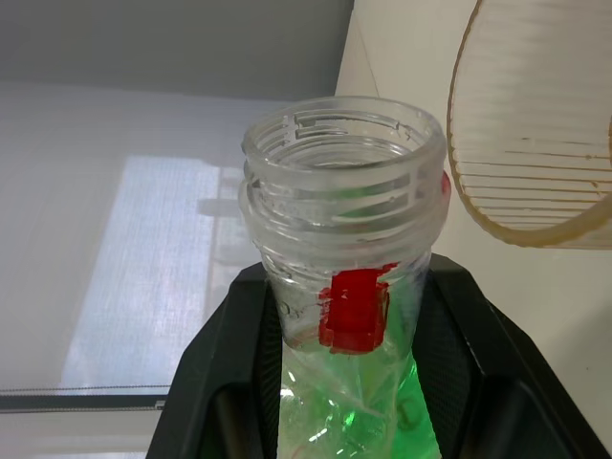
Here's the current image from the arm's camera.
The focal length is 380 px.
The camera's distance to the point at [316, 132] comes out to 77 millimeters.
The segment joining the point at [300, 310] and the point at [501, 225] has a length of 49 millimeters.
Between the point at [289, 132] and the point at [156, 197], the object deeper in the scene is the point at [156, 197].
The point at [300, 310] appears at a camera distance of 71 millimeters.
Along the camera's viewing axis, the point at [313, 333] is 73 millimeters out.
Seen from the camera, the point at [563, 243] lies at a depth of 66 millimeters.
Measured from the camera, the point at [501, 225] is 83 millimeters away.
